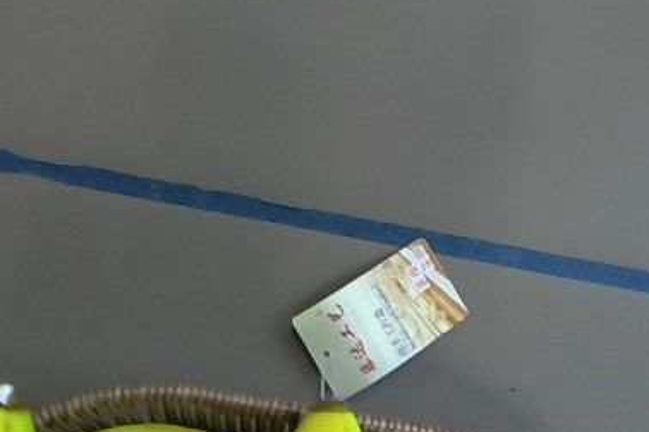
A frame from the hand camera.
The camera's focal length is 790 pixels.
Prompt: Next: overall length of the paper tag.
Response: 70 millimeters.

Prompt: In this image, is the paper tag narrower than 21 millimeters? Return a boolean.
Response: False

